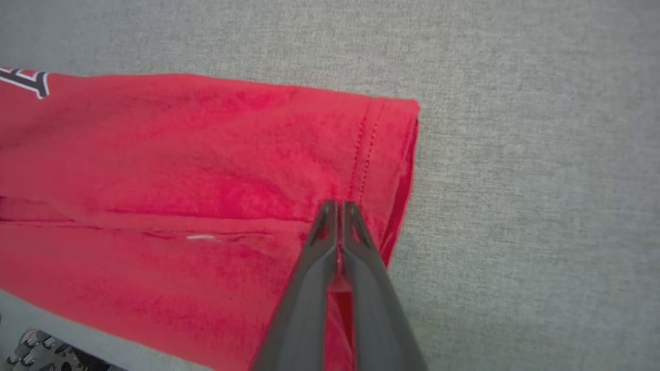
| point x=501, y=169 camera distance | 11 cm. |
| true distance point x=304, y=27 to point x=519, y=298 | 16 cm. |
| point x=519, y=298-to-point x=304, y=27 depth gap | 3 cm. |
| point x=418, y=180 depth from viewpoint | 11 cm. |
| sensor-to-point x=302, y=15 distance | 13 cm. |
